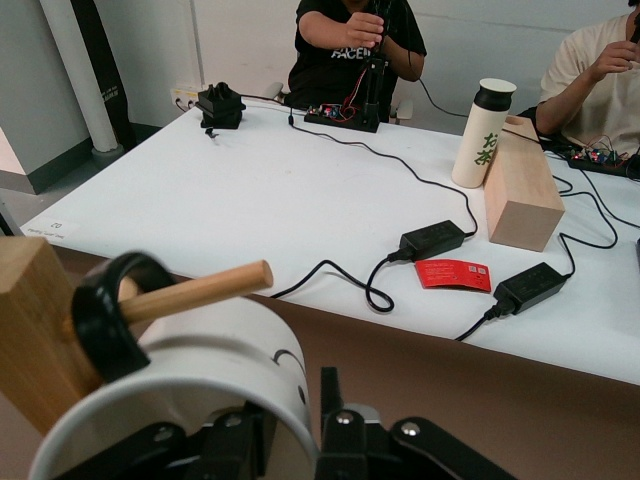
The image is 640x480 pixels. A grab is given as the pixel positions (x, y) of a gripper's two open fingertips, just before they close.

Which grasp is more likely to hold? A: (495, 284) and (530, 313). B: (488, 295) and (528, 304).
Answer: A

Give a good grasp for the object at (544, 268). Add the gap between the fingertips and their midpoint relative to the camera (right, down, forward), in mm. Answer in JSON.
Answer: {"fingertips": [[493, 281], [536, 314]], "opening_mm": 77, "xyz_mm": [290, 81, 584]}

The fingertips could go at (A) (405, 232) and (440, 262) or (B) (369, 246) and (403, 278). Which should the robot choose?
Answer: A

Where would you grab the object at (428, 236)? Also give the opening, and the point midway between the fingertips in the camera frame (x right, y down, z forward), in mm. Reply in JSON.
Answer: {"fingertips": [[393, 237], [426, 266]], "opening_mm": 85, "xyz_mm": [145, 12, 652]}

